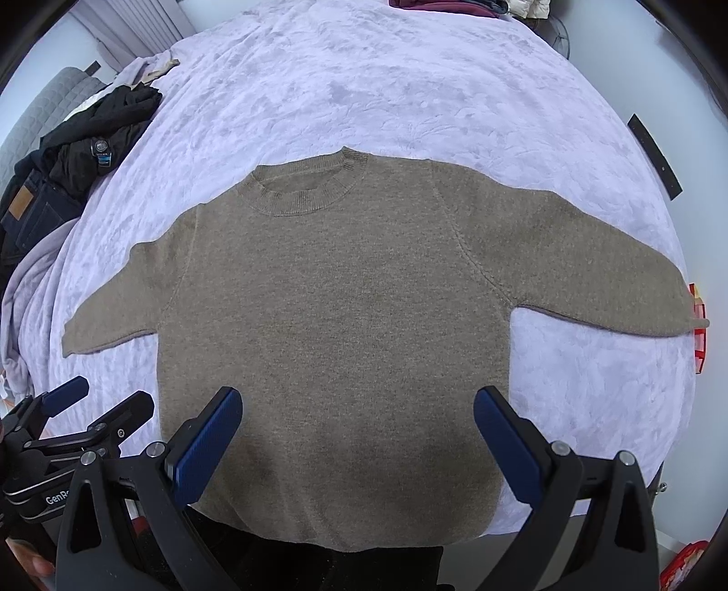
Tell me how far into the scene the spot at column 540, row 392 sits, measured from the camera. The spot at column 540, row 392 sits about 8.7 in away.
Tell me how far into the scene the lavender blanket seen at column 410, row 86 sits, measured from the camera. The lavender blanket seen at column 410, row 86 sits about 12.6 in away.
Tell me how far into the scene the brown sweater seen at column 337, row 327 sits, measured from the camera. The brown sweater seen at column 337, row 327 sits about 10.6 in away.
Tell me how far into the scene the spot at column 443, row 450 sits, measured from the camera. The spot at column 443, row 450 sits about 8.8 in away.
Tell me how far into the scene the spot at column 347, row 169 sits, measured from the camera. The spot at column 347, row 169 sits about 12.3 in away.
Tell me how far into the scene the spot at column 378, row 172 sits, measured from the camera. The spot at column 378, row 172 sits about 11.9 in away.
